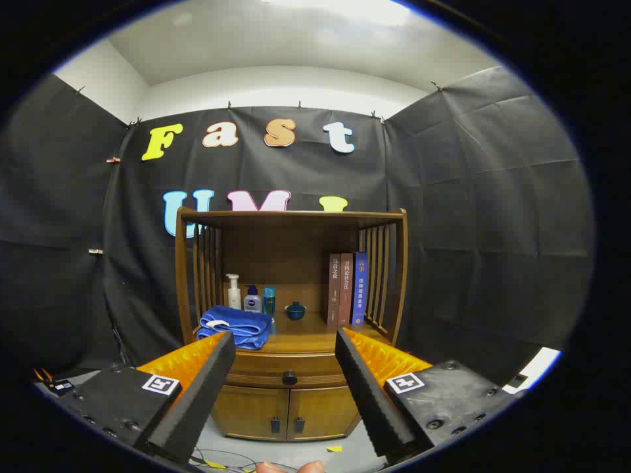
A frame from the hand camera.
**Who is nearer to the camera, point <246, 110> or point <174, 242>?**
That's point <174, 242>.

**please estimate depth for point <172, 349>
Roughly is fine.**
That's 94cm.

**quick q: point <292, 326> farther from cam than point <238, 137>?**
Nope

**How far is point <294, 200> from where the picture was taken? Roughly is fine.**
I'd estimate 118cm.

